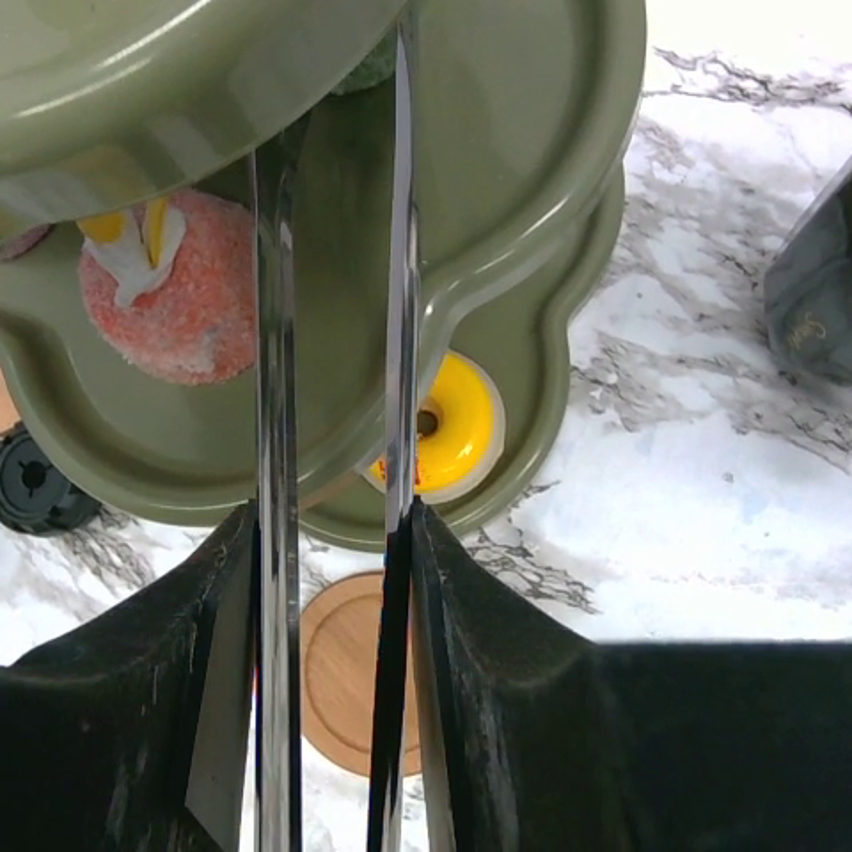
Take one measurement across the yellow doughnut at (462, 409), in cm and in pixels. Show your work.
Real span ≈ 5.9 cm
Opposite edges: (456, 497), (466, 359)
Span in the image = sqrt((466 - 456)^2 + (497 - 359)^2) = 138 px
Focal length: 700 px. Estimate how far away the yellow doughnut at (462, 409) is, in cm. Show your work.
Distance from the camera = focal length * real span / span in the image = 700 * 5.9 / 138 = 29.9 cm
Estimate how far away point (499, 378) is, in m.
0.32
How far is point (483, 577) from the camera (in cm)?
10.0
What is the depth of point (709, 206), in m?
0.32
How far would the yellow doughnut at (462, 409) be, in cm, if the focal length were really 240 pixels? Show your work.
Distance from the camera = focal length * real span / span in the image = 240 * 5.9 / 138 = 10.3 cm
